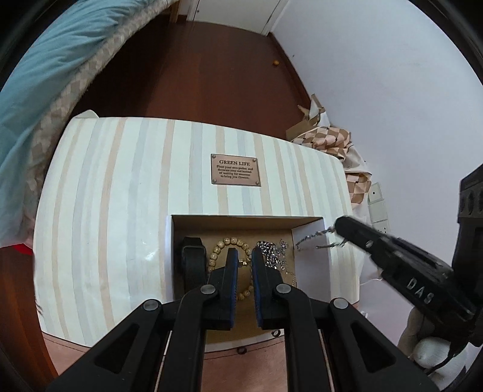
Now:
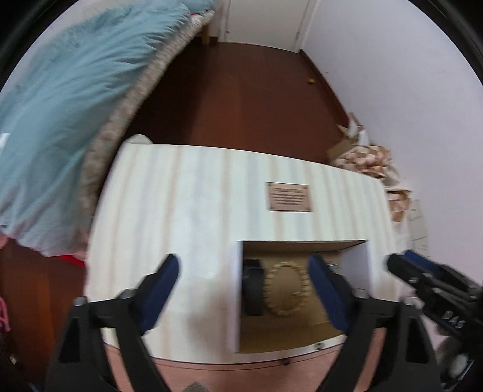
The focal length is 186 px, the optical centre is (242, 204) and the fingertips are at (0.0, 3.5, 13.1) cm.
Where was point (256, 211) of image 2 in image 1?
[199, 185]
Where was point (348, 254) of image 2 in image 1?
[302, 232]
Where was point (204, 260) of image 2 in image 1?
[140, 239]
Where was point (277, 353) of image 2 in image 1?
[229, 343]
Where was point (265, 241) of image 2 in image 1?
[203, 216]
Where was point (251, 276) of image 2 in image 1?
[186, 256]
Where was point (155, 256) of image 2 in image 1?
[94, 236]
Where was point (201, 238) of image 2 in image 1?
[139, 213]
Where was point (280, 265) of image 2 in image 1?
[224, 243]
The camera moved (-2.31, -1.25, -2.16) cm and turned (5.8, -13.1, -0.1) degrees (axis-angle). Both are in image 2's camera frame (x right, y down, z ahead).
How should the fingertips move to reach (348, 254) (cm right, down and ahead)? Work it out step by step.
In image 1: (302, 232)
Lens distortion: too large to triangulate
Depth ≈ 23.9 cm
Right of the camera ≈ 15.9 cm
Down from the camera ≈ 7.5 cm
From the fingertips = (right, down, depth) - fingertips = (15.9, 7.5, 23.9) - (0.0, 3.5, 13.1) = (15.9, 4.0, 10.8) cm
Is that point where the fingertips would close? no
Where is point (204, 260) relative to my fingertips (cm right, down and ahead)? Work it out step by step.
In image 1: (140, 239)
Lens distortion: too large to triangulate
Depth ≈ 23.9 cm
Right of the camera ≈ -5.2 cm
Down from the camera ≈ 7.6 cm
From the fingertips = (right, down, depth) - fingertips = (-5.2, 7.6, 23.9) - (0.0, 3.5, 13.1) = (-5.2, 4.1, 10.8) cm
Is that point where the fingertips would close? no
